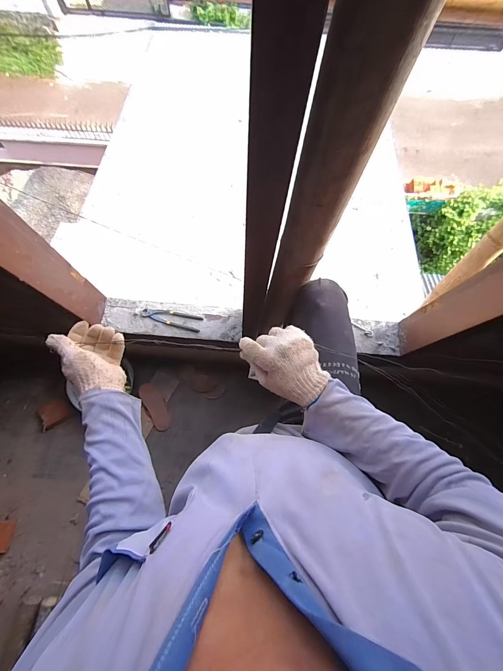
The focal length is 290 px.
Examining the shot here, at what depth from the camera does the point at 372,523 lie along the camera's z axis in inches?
8.30

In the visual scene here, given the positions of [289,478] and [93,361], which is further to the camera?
[93,361]

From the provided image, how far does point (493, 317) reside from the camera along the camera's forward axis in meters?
0.646

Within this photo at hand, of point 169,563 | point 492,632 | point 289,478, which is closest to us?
point 492,632

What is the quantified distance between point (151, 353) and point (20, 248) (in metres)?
0.770

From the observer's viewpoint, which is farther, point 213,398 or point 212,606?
point 213,398

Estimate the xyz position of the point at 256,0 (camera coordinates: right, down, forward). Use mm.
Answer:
(3, -213, 180)

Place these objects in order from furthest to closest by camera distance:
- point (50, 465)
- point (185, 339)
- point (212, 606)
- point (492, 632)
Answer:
point (50, 465)
point (185, 339)
point (212, 606)
point (492, 632)

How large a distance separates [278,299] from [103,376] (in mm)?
390

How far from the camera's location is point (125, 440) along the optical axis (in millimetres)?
414

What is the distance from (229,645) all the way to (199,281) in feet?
8.077

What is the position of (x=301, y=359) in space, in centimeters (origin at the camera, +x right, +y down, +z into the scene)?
(7.3, 3.5, 42.8)

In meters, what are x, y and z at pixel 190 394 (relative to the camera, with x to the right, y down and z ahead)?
(-0.296, 0.283, 1.395)

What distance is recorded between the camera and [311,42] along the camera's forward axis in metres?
0.206

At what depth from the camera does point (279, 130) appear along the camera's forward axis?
0.269 meters

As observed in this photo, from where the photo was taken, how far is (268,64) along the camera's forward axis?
217mm

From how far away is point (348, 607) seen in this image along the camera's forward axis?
16.0 cm

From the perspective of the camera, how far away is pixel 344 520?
21.6 centimetres

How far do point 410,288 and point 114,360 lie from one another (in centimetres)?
243.9

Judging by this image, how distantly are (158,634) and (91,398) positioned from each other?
12.13 inches

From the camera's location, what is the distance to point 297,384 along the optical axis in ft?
1.402

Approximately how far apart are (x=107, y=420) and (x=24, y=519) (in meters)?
1.245

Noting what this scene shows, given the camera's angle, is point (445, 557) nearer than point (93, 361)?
Yes
